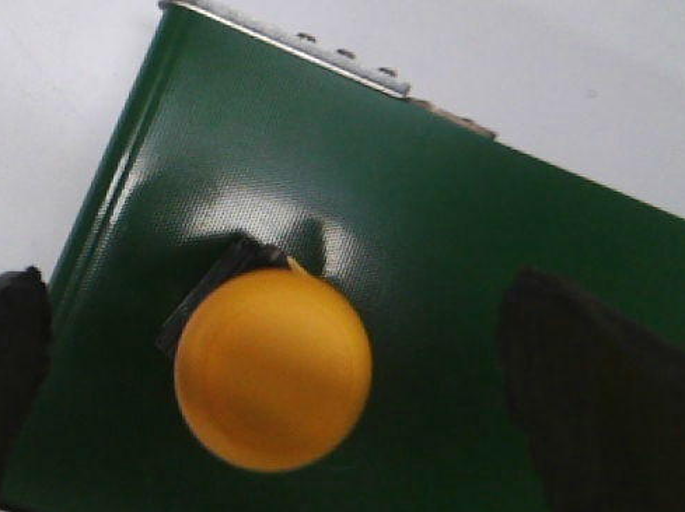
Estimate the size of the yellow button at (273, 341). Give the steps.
Physical span ≈ 4.1 cm
Opposite edges: (273, 270), (273, 470)
Span in pixels = 470 - 270 = 200 px
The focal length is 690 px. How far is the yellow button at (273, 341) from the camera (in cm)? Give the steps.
Depth = focal length · physical span / span in pixels = 690 · 4.1 / 200 = 14.1 cm
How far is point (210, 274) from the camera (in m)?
0.204
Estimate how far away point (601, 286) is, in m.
0.222
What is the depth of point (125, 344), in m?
0.199
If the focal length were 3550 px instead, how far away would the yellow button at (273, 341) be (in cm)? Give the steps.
Depth = focal length · physical span / span in pixels = 3550 · 4.1 / 200 = 72.8 cm
